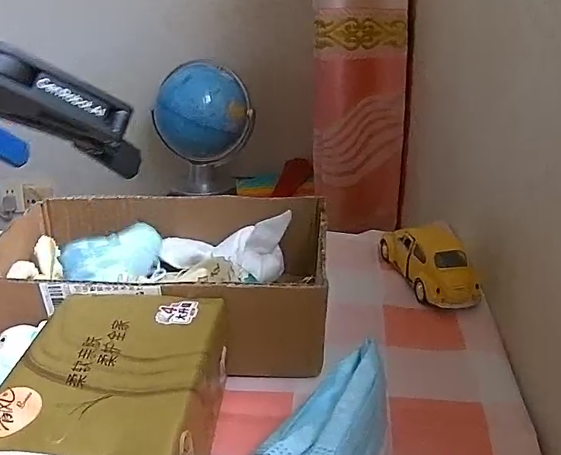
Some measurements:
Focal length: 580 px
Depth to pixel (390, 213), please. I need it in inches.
Roughly 37.9 inches from the viewpoint.
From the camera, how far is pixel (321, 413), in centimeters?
Approximately 24.3 centimeters.
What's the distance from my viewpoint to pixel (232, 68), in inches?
Estimated at 50.7 inches.
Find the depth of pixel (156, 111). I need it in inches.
Close to 46.0 inches.
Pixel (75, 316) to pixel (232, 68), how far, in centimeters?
Close to 107.8 centimeters.
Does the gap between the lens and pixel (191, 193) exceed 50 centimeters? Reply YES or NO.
YES.
